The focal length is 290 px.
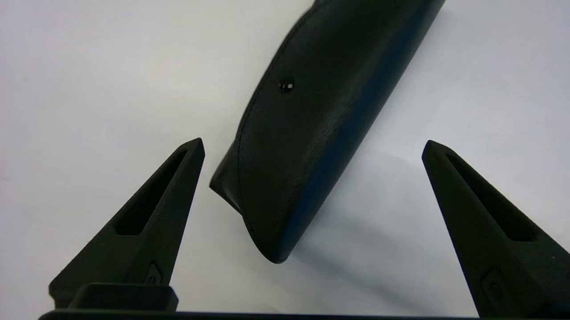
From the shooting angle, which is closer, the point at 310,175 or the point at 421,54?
the point at 310,175

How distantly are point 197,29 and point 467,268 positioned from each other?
0.262 m

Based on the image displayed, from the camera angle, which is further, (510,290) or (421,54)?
(421,54)

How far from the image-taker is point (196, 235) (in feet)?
0.745

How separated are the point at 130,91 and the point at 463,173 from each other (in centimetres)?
26.8

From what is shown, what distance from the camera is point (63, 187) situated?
0.856 ft

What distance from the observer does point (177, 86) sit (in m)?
0.251

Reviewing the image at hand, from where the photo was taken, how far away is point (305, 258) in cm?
20.4

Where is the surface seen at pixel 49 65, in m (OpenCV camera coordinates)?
(-0.237, -0.097, 0.286)

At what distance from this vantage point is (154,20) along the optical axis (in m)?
0.266

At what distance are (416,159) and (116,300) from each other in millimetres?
190

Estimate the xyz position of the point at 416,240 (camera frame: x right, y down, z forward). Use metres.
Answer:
(0.087, 0.052, 0.191)

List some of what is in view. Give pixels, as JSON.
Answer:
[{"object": "glasses case", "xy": [311, 129]}]

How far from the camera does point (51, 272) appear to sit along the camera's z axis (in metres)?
0.251

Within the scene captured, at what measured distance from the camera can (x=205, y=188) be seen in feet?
0.753

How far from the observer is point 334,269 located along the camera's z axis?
19.8 centimetres
